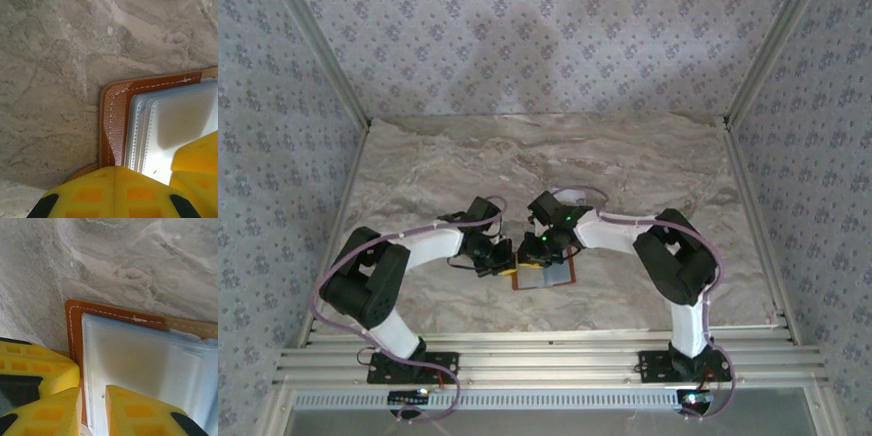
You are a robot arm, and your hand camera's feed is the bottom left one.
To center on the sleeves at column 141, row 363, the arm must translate right.
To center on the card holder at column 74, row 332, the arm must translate left.
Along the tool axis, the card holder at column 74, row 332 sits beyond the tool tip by 29 mm.
